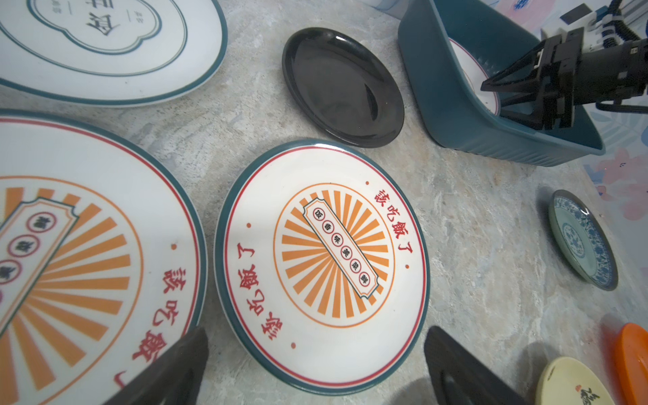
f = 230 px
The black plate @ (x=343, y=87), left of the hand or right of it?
right

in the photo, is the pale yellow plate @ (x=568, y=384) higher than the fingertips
no

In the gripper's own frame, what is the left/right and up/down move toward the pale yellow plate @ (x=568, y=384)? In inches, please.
right by 10.9 in and down by 7.5 in

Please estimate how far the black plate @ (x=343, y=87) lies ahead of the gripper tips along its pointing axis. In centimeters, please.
23.1 cm

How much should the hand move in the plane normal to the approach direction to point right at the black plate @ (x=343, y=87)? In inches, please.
right by 1.1 in and up by 3.3 in

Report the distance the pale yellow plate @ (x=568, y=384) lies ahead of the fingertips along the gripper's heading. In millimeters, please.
77 mm

